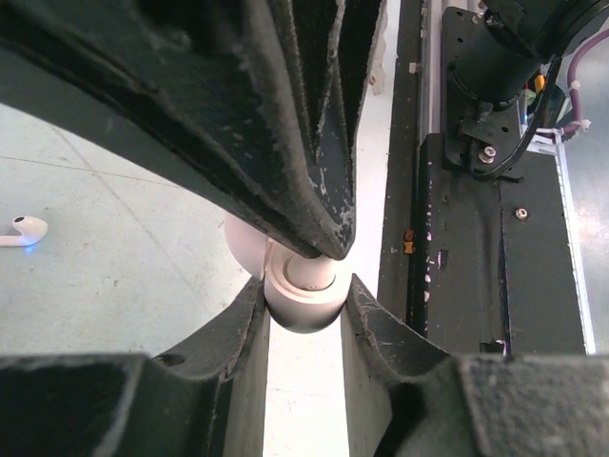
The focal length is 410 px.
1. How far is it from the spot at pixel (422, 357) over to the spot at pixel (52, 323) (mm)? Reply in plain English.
Roughly 238 mm.
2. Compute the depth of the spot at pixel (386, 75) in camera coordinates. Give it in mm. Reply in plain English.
Close to 371 mm.
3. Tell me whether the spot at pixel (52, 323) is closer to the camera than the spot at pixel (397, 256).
yes
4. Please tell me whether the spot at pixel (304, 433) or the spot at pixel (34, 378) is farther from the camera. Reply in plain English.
The spot at pixel (304, 433) is deeper.
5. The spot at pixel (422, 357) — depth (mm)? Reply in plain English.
The spot at pixel (422, 357) sits about 76 mm away.
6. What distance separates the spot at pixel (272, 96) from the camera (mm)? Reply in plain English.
Somewhere near 46 mm.
